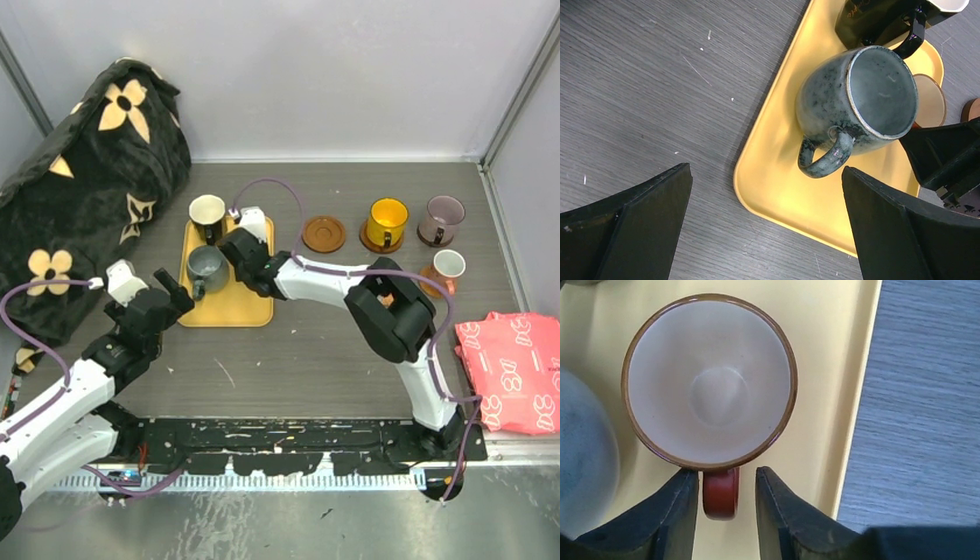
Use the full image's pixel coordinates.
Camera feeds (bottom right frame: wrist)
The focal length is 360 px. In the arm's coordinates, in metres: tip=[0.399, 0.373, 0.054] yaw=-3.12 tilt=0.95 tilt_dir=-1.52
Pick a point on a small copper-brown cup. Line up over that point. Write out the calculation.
Small copper-brown cup: pixel (710, 381)
Where the gripper would land: (726, 472)
Error right in the picture ≈ -0.006 m
Error up in the picture ≈ 0.037 m
Picture right, in the arm's axes = (cos(yaw), sin(yaw)) = (cos(-3.12), sin(-3.12)) = (-1.000, -0.022)
Picture up, in the arm's axes = (-sin(yaw), cos(yaw)) = (0.022, -1.000)
Move = error right × picture right + error up × picture up = -0.006 × (-1.000, -0.022) + 0.037 × (0.022, -1.000) = (0.007, -0.037) m
Target = tip + move = (0.399, 0.373) + (0.007, -0.037) = (0.406, 0.336) m
Distance to move = √(0.007² + (-0.037)²) = 0.038 m
Already lined up (within 0.02 m)? 0.038 ≥ 0.02, so no
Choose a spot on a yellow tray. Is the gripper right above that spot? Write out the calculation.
Yellow tray: pixel (827, 318)
Where the gripper would land: (726, 472)
Error right in the picture ≈ 0.050 m
Error up in the picture ≈ 0.076 m
Picture right, in the arm's axes = (cos(yaw), sin(yaw)) = (cos(-3.12), sin(-3.12)) = (-1.000, -0.022)
Picture up, in the arm's axes = (-sin(yaw), cos(yaw)) = (0.022, -1.000)
Move = error right × picture right + error up × picture up = 0.050 × (-1.000, -0.022) + 0.076 × (0.022, -1.000) = (-0.048, -0.077) m
Target = tip + move = (0.399, 0.373) + (-0.048, -0.077) = (0.351, 0.296) m
Distance to move = √((-0.048)² + (-0.077)²) = 0.091 m
Lined up (within 0.02 m)? 0.091 ≥ 0.02, so no
